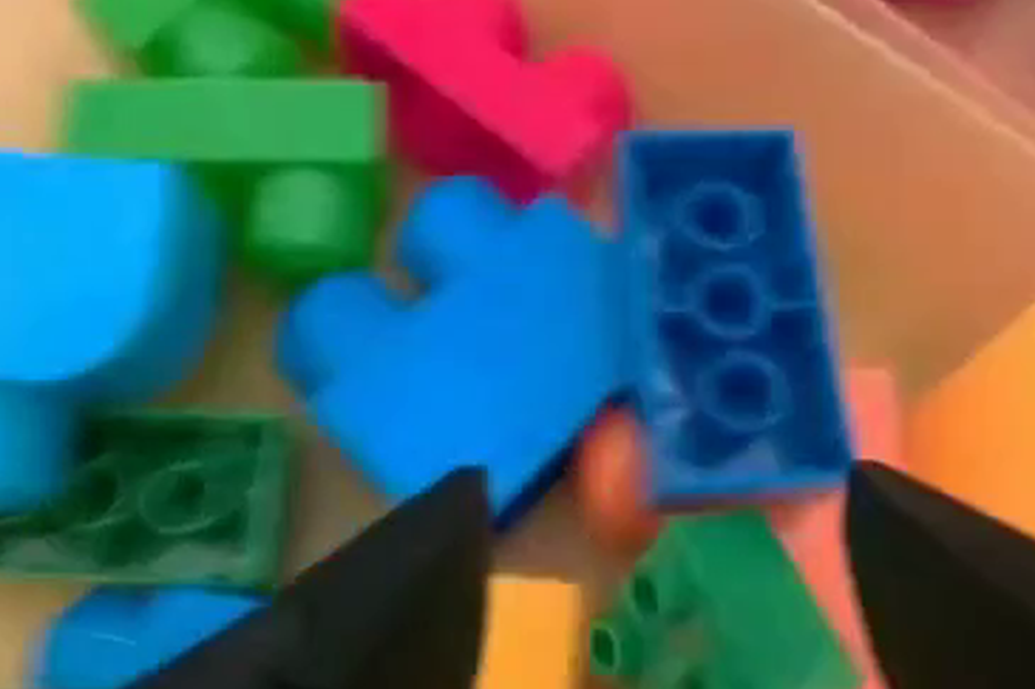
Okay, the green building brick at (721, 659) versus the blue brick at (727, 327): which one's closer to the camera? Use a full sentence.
Measured from the camera, the closer of the green building brick at (721, 659) and the blue brick at (727, 327) is the green building brick.
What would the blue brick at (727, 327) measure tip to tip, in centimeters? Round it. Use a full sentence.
Judging from the image, the blue brick at (727, 327) is about 7cm long.
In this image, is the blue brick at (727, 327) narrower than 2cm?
no
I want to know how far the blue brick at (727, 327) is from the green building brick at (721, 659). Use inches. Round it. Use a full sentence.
The real-world distance between the blue brick at (727, 327) and the green building brick at (721, 659) is approximately 2in.
